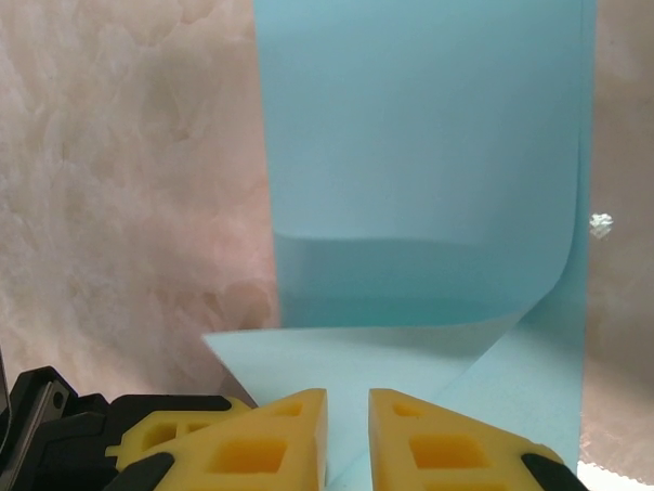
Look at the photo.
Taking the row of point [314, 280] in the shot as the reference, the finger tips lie below it.
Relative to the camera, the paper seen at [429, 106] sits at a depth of 115 millimeters.
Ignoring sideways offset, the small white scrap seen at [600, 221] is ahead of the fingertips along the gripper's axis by 20 millimeters.
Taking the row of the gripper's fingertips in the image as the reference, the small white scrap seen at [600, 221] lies above it.
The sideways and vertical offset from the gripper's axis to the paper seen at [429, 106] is 22 millimeters right and 57 millimeters up.
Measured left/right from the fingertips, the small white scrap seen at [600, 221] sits 57 millimeters right.
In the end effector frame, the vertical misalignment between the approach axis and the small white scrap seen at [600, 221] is 36 millimeters up.
